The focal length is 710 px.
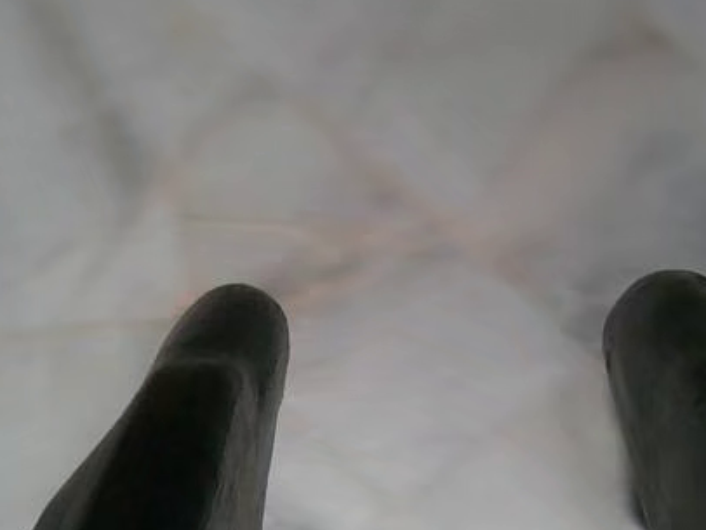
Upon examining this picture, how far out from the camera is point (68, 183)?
0.789m

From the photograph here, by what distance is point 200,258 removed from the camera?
73.7 cm

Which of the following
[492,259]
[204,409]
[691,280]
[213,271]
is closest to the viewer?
[204,409]

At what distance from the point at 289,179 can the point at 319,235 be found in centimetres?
7.5

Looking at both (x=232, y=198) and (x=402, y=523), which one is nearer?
(x=402, y=523)

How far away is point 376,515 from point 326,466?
0.208 feet

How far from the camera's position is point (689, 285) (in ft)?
0.303

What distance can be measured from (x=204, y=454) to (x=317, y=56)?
2.388ft

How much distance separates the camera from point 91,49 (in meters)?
0.795

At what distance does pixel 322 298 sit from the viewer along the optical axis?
0.661m

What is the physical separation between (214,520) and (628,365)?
0.059m

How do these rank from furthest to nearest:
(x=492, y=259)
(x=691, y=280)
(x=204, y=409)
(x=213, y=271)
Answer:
1. (x=213, y=271)
2. (x=492, y=259)
3. (x=691, y=280)
4. (x=204, y=409)

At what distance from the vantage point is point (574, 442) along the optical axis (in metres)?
0.589

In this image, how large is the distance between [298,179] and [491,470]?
13.17 inches

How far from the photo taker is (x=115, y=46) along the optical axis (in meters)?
0.791

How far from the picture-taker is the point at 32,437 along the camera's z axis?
781 mm

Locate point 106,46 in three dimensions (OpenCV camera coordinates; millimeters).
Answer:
(-266, -237, 792)

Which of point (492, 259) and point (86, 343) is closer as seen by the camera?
point (492, 259)

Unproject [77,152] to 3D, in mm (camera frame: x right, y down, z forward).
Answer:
(-297, -122, 790)

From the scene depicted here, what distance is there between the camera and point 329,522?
2.124 ft

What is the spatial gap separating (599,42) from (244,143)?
379mm

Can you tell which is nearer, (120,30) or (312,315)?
(312,315)

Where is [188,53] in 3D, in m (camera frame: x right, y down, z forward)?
(-0.175, -0.226, 0.777)
